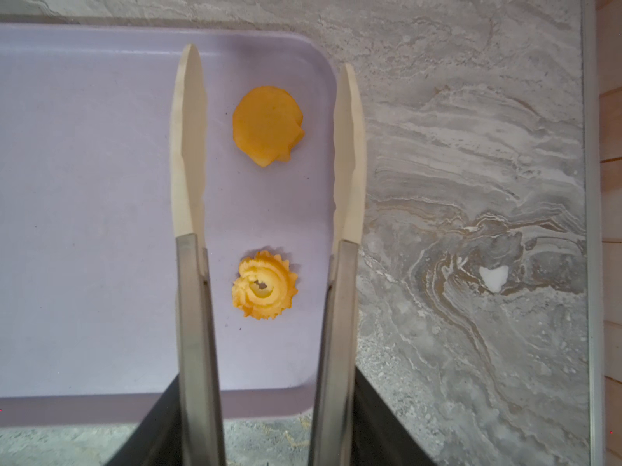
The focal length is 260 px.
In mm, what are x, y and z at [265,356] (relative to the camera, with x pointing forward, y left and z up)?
(172, 32, -77)

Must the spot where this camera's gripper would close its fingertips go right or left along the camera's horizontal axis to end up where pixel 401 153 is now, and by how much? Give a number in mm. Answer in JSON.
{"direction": "right", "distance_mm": 69}

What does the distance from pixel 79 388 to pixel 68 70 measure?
0.617ft

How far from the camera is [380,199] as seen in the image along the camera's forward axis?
187 mm

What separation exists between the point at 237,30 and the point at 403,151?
132 mm

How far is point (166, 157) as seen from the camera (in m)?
0.152

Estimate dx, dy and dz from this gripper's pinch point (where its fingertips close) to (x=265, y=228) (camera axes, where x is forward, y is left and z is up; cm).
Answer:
(7.3, 2.1, 5.2)

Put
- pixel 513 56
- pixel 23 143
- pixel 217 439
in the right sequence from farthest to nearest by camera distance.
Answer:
pixel 513 56
pixel 23 143
pixel 217 439

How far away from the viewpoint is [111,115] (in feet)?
0.473

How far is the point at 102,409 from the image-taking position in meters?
0.147

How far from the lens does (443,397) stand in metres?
0.204

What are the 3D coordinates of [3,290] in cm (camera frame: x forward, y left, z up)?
(13.5, 19.2, -3.4)

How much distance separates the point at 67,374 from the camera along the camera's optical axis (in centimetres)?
14.6

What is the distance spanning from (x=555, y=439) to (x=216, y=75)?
1.116 feet

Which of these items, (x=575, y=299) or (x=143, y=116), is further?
(x=575, y=299)

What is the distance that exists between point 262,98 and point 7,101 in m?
0.157

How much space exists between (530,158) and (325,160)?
0.484 ft

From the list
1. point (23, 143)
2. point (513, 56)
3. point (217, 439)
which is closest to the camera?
point (217, 439)

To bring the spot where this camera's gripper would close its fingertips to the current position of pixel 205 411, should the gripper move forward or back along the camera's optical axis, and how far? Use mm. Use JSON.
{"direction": "back", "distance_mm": 34}

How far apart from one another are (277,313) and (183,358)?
10.6 cm

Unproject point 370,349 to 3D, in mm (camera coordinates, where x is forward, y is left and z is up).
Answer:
(191, -39, -75)

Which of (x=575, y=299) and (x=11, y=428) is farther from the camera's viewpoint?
(x=575, y=299)

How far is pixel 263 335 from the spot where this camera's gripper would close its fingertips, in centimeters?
8.1

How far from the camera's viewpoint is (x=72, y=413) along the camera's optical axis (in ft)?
0.468

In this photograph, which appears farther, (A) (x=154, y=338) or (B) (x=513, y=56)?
(B) (x=513, y=56)

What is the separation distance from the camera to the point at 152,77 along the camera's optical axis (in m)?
0.148

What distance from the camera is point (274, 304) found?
0.165 meters
